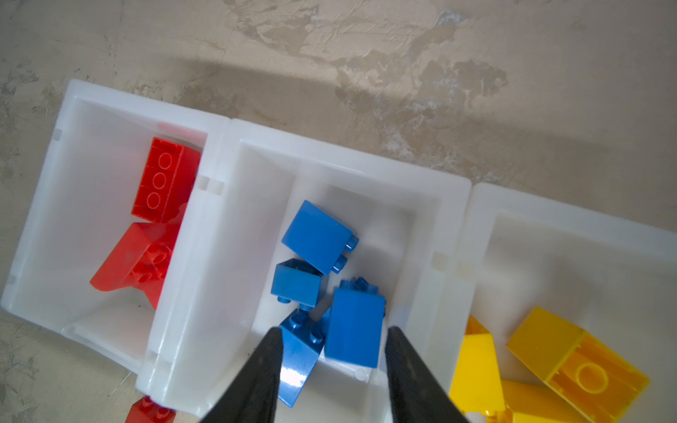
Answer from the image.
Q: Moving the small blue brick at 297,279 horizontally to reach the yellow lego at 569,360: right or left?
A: Right.
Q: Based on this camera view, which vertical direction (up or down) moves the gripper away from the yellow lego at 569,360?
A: Up.
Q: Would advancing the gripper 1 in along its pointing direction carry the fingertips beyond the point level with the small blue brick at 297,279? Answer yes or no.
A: No.
